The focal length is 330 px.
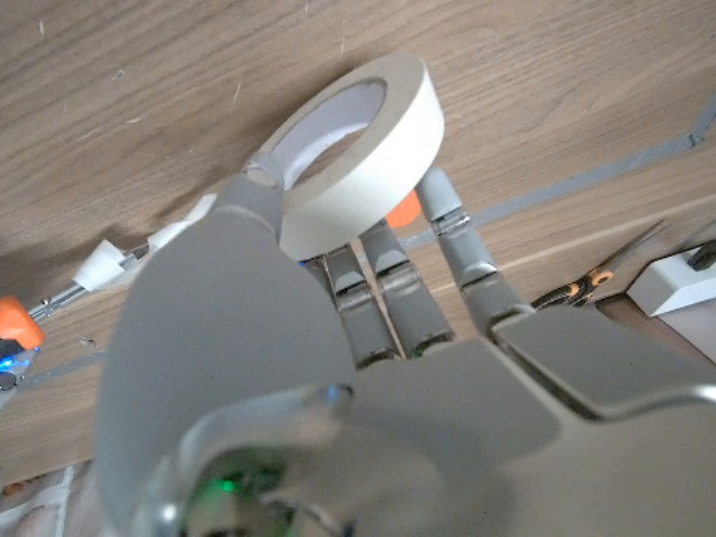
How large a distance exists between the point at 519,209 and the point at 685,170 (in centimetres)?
16.9

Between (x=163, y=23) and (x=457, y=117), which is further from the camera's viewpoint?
(x=457, y=117)

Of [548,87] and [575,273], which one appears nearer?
[548,87]

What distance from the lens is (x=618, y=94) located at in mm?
290

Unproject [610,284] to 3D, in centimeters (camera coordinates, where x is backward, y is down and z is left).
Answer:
(-53.0, 2.1, -35.1)

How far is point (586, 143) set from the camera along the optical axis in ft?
1.044

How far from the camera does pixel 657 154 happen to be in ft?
1.164

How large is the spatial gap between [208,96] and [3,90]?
0.107 m

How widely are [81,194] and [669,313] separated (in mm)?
709

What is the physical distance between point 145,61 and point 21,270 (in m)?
0.197

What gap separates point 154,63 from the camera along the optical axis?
0.567 ft

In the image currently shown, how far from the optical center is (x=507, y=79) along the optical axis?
0.820 feet

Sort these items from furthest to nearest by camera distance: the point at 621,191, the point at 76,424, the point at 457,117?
the point at 76,424 → the point at 621,191 → the point at 457,117

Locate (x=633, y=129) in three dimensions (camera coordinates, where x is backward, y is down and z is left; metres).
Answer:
(-0.321, -0.107, -0.227)

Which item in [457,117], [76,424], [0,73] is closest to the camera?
[0,73]

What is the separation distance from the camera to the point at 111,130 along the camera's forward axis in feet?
0.613

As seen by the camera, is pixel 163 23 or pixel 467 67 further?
pixel 467 67

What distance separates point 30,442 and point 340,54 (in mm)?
642

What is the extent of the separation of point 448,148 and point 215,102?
0.578 ft

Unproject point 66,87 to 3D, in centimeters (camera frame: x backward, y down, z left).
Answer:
(-16.5, -9.3, 16.3)

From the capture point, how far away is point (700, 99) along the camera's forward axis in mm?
319

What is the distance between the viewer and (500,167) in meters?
0.308

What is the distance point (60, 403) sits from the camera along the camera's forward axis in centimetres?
37.8
